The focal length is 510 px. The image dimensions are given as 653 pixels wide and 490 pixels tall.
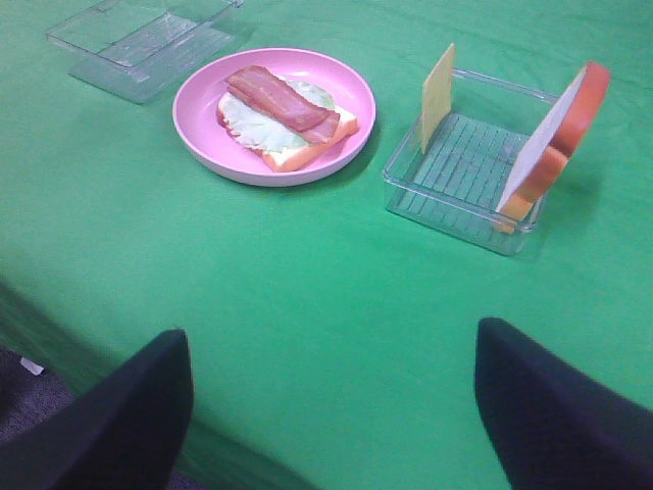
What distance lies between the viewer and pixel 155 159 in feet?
1.66

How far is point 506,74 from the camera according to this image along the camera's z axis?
627 mm

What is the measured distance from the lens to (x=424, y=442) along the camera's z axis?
13.27 inches

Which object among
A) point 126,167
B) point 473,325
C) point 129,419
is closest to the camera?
point 129,419

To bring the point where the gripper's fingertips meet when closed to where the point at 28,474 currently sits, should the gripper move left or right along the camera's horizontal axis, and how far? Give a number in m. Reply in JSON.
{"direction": "left", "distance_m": 0.037}

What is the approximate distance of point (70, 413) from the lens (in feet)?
0.27

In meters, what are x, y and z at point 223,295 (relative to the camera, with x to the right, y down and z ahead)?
(-0.082, 0.055, 0.406)

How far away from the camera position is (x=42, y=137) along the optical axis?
523 mm

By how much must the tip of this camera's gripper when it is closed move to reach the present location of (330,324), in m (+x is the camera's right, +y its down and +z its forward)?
(0.002, 0.044, 0.271)

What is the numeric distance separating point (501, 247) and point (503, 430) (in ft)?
1.18

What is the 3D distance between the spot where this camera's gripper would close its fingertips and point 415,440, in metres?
0.25

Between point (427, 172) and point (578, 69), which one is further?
point (578, 69)

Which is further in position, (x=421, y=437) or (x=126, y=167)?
(x=126, y=167)

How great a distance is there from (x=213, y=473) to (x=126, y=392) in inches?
13.93

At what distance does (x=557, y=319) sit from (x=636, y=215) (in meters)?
0.15

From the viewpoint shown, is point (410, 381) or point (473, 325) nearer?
point (410, 381)

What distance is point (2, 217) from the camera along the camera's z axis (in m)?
0.45

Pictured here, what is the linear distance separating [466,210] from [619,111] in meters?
0.29

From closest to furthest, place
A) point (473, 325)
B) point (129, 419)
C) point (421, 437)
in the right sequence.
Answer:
point (129, 419)
point (421, 437)
point (473, 325)

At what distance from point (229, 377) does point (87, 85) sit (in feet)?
1.31

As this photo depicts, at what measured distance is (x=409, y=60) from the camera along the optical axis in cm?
63.7

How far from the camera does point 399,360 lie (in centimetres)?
37.3

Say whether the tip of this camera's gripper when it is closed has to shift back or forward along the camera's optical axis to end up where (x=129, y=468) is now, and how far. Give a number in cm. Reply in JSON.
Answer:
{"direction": "back", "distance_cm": 3.5}

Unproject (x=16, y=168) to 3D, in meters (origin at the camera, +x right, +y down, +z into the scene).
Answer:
(-0.296, -0.054, 0.492)

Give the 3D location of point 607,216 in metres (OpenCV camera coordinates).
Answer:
(0.259, -0.008, 0.475)

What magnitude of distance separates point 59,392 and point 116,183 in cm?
78.2

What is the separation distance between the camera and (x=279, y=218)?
46.0cm
